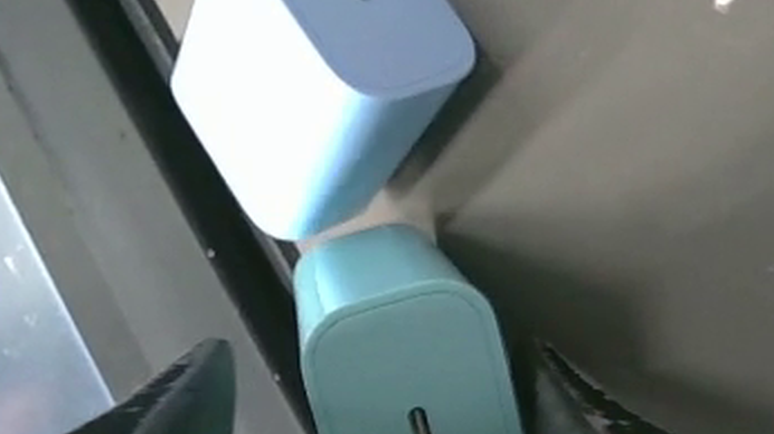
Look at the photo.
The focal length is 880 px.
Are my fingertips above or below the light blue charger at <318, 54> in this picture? below
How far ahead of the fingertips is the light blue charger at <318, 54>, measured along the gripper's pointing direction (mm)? 16
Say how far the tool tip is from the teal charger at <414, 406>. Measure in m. 0.022
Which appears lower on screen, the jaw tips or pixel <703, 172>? the jaw tips
